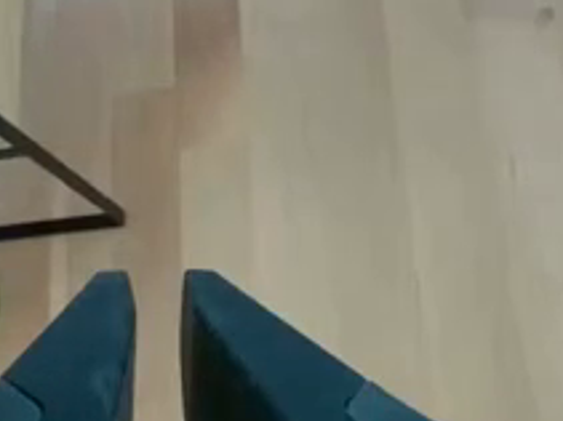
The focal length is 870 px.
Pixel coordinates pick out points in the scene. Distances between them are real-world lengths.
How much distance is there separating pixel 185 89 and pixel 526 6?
0.709ft

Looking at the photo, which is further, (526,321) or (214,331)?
(526,321)

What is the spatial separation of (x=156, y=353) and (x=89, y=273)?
72 mm

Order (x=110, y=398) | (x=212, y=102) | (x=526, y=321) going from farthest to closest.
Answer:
(x=212, y=102) > (x=526, y=321) > (x=110, y=398)

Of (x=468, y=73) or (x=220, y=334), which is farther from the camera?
(x=468, y=73)

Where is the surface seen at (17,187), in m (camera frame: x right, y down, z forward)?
(-0.189, -0.016, 0.600)

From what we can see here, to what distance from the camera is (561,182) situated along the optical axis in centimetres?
52.8

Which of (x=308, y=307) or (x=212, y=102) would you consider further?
(x=212, y=102)

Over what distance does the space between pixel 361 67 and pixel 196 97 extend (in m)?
0.109

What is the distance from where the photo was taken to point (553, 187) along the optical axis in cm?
52.9

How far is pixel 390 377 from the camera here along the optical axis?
51.6 cm

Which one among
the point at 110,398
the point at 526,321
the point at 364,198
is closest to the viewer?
the point at 110,398

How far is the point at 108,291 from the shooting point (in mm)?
98

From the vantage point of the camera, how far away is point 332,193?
553mm

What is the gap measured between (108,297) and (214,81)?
505 millimetres

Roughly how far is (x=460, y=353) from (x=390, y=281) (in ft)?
0.175

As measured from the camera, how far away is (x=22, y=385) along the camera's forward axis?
7.1cm

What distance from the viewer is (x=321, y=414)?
72mm

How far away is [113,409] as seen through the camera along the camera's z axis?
6.9cm

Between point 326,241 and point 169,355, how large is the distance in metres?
0.120

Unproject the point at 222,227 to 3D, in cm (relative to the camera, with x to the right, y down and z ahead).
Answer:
(-3.9, 1.1, 56.1)

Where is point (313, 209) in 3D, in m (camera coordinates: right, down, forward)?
(0.017, -0.001, 0.552)

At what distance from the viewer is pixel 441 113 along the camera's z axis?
1.817 ft
